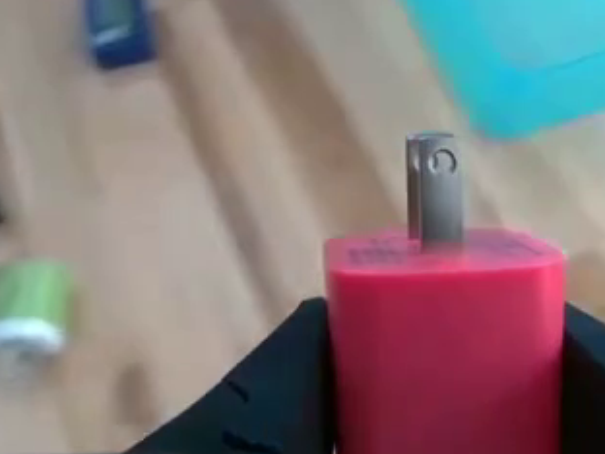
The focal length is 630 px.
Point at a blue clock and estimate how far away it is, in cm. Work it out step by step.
Pixel: (115, 4)
Opposite edges: (86, 24), (147, 13)
Size in pixels = √((147 - 86)² + (24 - 13)²) = 62 px
True size ≈ 3.4 cm
Depth = focal length × true size / size in pixels = 630 × 3.4 / 62 = 34.5 cm
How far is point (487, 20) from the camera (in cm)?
39.8
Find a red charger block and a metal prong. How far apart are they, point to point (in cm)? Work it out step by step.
Red charger block: pixel (446, 309), depth ≈ 8.2 cm
Metal prong: pixel (435, 165), depth ≈ 9.2 cm
Difference across the image ≈ 2.0 cm
Depth difference = 9.2 - 8.2 = 1.0 cm
Straight-line distance = √(difference across the image² + depth difference²) = √(2.0² + 1.0²) = 2.2 cm
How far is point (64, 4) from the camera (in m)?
0.380
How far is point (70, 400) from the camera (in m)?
0.275
